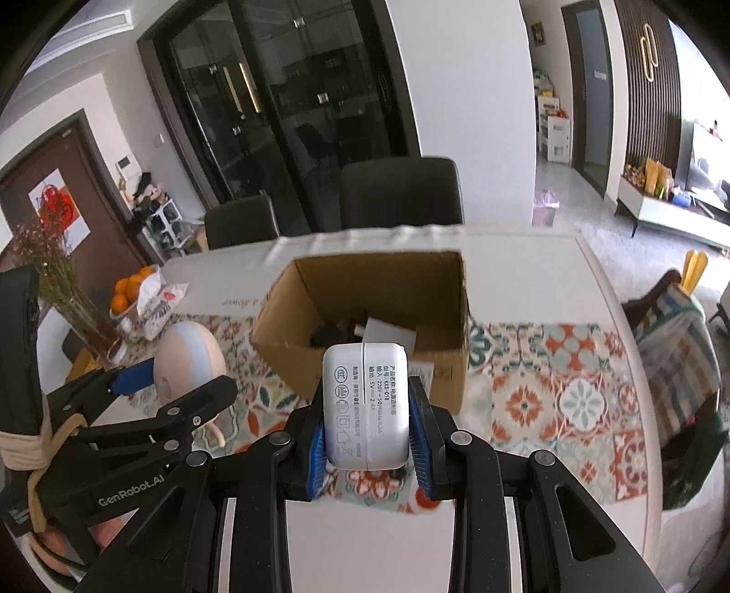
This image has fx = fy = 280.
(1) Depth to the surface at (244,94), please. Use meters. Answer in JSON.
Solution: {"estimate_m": 1.194}
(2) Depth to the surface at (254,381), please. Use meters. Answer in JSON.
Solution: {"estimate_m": 0.449}
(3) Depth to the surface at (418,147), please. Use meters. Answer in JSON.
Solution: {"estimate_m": 1.205}
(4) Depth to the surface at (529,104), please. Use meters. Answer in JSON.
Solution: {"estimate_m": 0.872}
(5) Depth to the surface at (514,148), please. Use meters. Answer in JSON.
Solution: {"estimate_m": 1.074}
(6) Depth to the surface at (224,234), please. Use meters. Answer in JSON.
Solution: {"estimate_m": 0.887}
